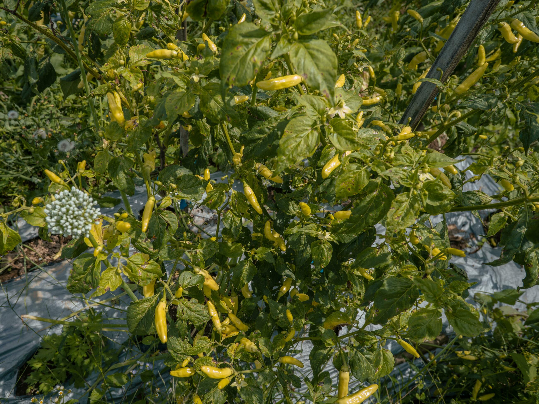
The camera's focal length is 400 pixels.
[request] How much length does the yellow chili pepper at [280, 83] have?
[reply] 46mm
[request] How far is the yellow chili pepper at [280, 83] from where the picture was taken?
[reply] 404mm
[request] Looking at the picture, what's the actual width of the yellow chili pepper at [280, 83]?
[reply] 11mm
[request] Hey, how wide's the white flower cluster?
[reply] 64mm
